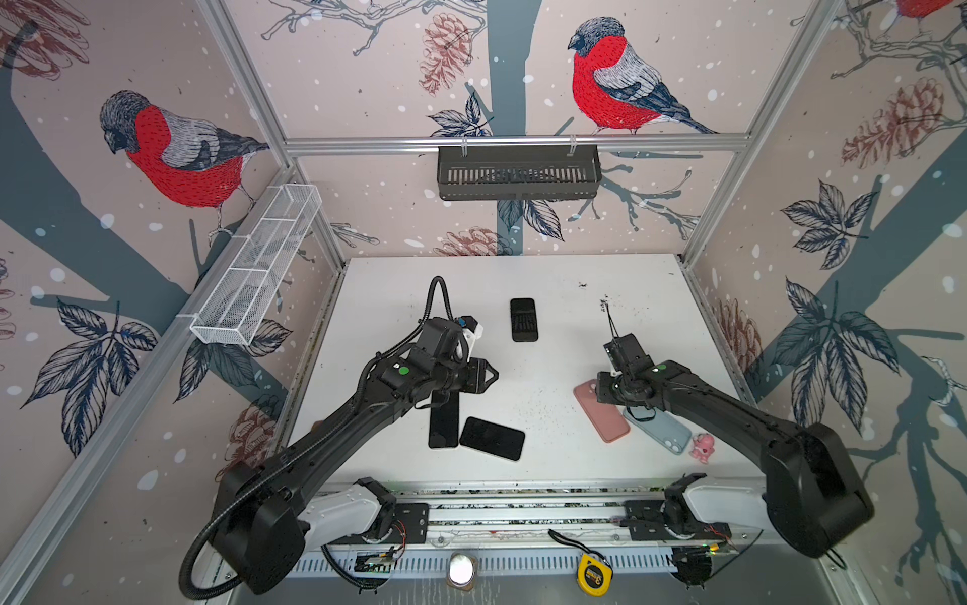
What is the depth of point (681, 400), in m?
0.575
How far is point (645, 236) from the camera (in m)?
1.218
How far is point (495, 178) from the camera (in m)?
1.071
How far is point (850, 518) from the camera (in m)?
0.412
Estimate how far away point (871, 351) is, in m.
0.643
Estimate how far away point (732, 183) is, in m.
1.019
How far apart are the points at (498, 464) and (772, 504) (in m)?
0.525
